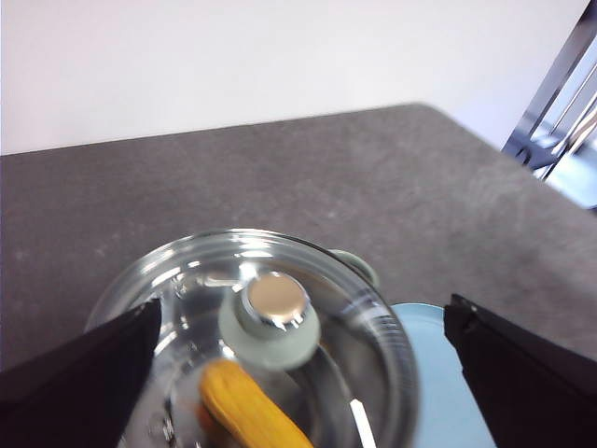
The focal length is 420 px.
What's the range from the camera to point (345, 426)? Spell it out.
Answer: Three hundred seventy-nine millimetres.
Say the depth of point (233, 151). Spell it out.
Answer: Seven hundred forty millimetres.
Determine whether point (20, 331) or point (537, 68) is closer to the camera.
Answer: Point (20, 331).
Depth to point (49, 217), please. Spell it out.
Answer: Five hundred forty-four millimetres.
